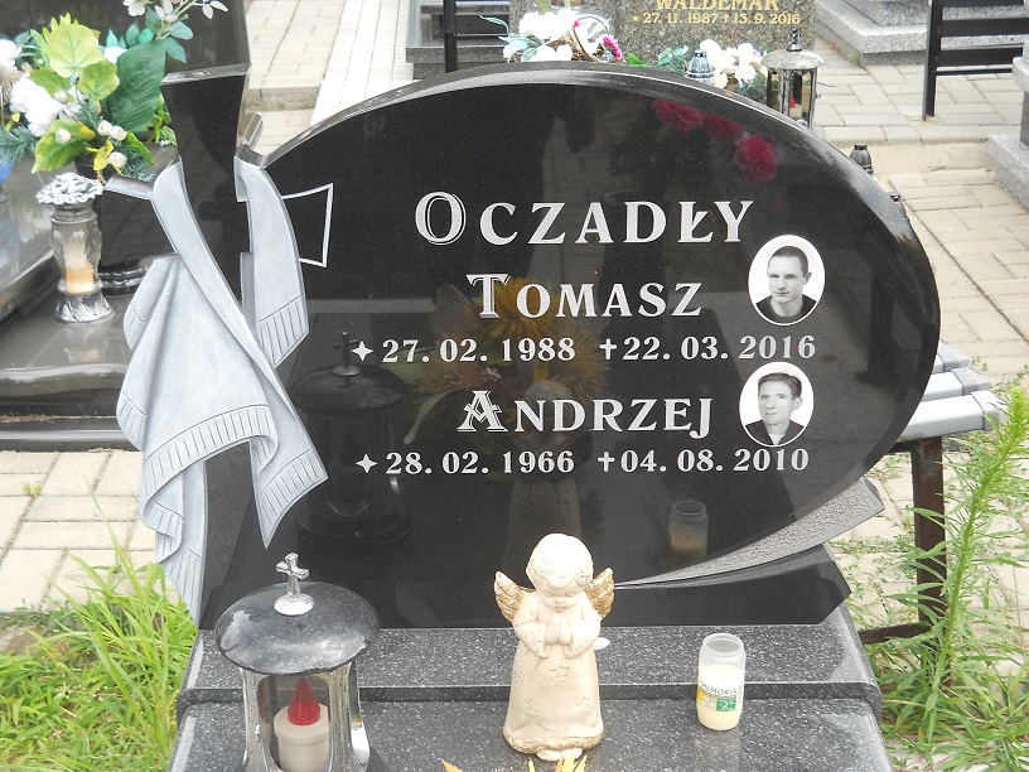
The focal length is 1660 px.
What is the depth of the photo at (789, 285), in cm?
177.7
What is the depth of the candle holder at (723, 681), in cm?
178.4
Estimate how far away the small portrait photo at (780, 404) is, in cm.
183.2
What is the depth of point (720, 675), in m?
1.760
